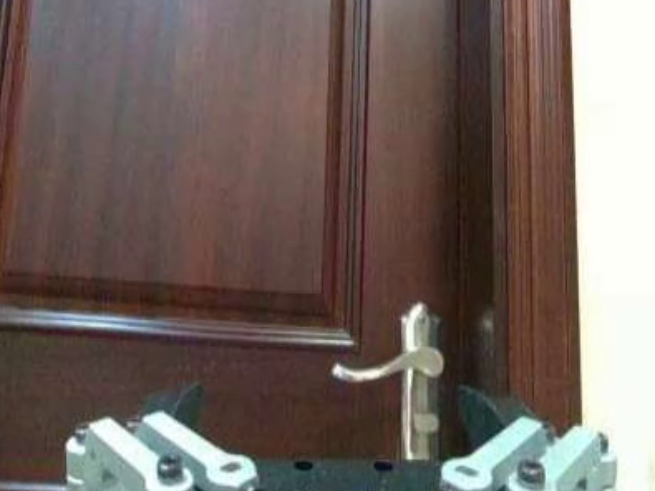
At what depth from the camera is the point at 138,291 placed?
1.944 feet

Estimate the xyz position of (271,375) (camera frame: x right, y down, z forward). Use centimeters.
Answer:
(-6.2, 10.7, 59.7)

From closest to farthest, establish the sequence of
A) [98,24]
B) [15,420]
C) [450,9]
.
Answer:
[15,420] < [98,24] < [450,9]

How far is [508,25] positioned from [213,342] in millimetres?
404

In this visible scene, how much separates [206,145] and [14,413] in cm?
29.9

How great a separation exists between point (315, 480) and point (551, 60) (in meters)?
0.51

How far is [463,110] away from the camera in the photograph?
0.64 m

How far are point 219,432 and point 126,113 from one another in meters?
0.29

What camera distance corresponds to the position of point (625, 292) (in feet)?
1.79

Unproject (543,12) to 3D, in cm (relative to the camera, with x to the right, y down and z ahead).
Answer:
(22.1, -18.0, 55.6)

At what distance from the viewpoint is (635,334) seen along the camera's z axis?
543mm

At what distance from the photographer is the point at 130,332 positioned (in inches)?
23.03

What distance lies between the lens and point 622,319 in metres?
0.54

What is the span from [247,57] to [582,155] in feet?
1.24

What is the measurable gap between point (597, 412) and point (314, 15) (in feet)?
1.46

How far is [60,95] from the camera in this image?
605mm

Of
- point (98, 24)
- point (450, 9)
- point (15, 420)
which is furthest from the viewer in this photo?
point (450, 9)

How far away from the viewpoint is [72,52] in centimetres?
61.2

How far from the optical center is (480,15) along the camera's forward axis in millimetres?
611

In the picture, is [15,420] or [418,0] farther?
[418,0]

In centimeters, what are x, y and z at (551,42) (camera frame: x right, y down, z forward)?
(22.7, -15.6, 55.2)

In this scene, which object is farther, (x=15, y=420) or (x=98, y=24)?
(x=98, y=24)

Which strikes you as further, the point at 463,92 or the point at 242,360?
the point at 463,92
